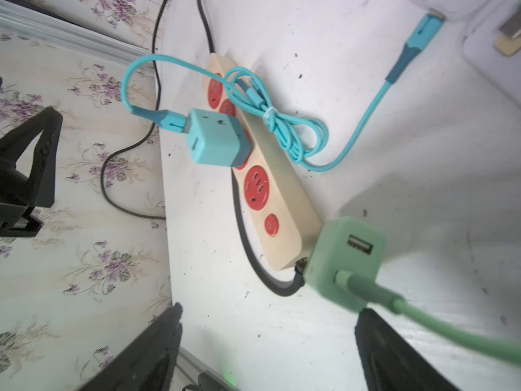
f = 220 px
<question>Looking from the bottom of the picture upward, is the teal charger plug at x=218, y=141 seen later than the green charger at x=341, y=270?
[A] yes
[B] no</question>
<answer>A</answer>
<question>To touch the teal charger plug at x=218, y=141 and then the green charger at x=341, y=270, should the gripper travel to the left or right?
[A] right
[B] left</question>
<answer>A</answer>
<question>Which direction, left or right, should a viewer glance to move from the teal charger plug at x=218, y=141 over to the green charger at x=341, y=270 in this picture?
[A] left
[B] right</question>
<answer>B</answer>
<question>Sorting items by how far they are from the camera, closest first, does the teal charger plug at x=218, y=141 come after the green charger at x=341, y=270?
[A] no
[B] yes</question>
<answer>B</answer>
